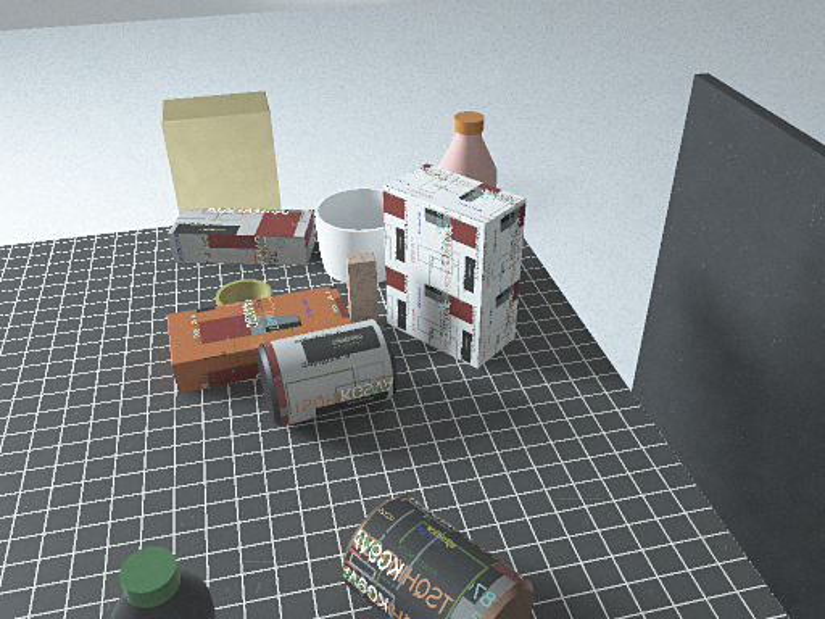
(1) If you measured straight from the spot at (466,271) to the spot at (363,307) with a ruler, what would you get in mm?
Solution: 114
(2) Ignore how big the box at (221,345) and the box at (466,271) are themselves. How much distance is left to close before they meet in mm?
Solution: 44
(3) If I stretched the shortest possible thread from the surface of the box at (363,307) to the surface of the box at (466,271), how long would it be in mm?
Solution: 21
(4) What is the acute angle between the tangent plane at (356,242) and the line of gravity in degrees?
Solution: 1
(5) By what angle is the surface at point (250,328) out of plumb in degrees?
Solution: 90
